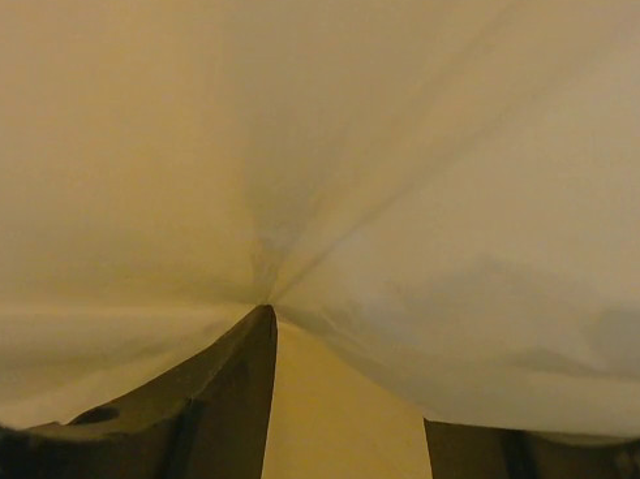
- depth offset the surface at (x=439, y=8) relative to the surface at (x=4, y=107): -1 in
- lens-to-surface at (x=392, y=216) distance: 6 in
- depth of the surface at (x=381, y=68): 5 in
